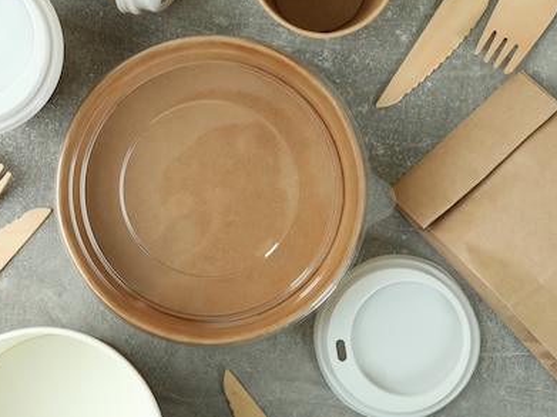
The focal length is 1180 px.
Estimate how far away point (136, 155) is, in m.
0.572
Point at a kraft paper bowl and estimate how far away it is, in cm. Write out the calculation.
Pixel: (211, 191)
Edge pixels: (63, 145), (359, 236)
Size in pixels = √((359 - 63)² + (236 - 145)²) = 310 px
Physical size ≈ 14.9 cm
Depth = focal length · physical size / size in pixels = 1180 · 14.9 / 310 = 56.7 cm
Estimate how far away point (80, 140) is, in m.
0.560
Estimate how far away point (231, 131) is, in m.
0.572
